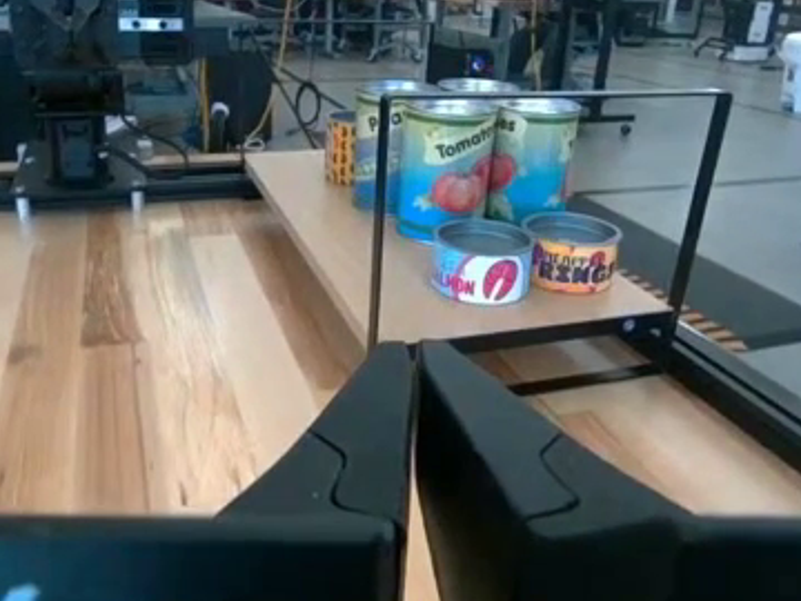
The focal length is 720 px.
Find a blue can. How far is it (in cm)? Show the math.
Pixel: (528, 170)
Edges: (492, 155), (569, 164)
Apparent size = √((569 - 492)² + (164 - 155)²) = 78 px
Actual size ≈ 6.0 cm
Depth = focal length × actual size / apparent size = 720 × 6.0 / 78 = 55.4 cm
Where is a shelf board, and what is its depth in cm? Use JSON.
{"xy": [330, 228], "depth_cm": 56.1}
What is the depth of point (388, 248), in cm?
52.7
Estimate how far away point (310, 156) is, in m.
0.75
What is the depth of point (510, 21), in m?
4.20
